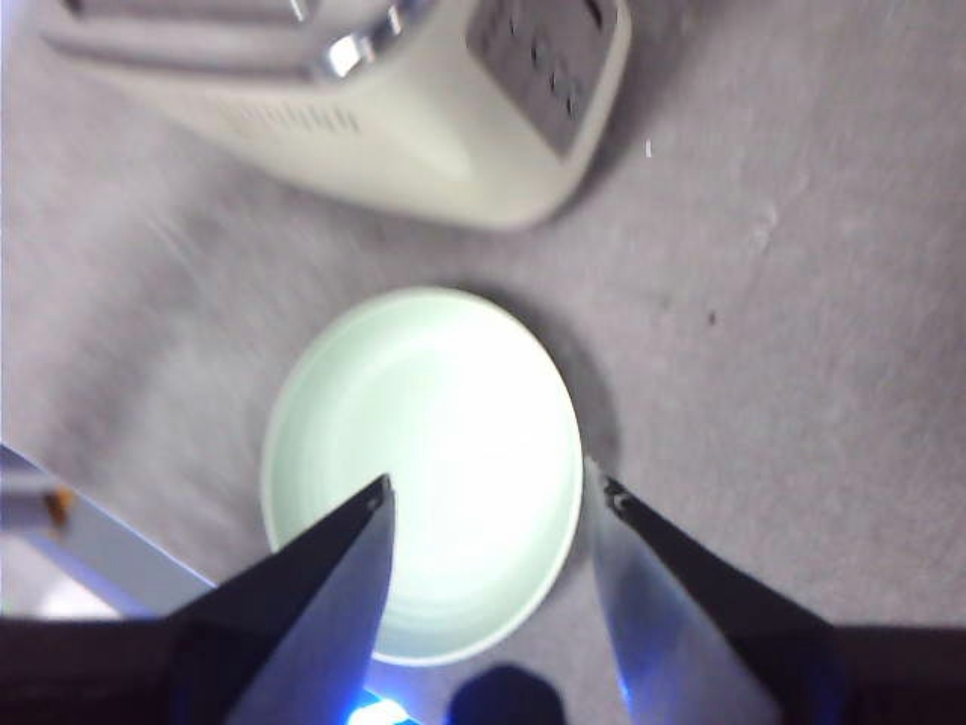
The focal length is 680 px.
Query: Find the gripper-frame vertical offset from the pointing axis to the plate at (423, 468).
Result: Down 0.129 m.
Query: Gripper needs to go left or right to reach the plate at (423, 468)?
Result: Left.
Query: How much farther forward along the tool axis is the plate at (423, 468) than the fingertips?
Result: 0.229 m.
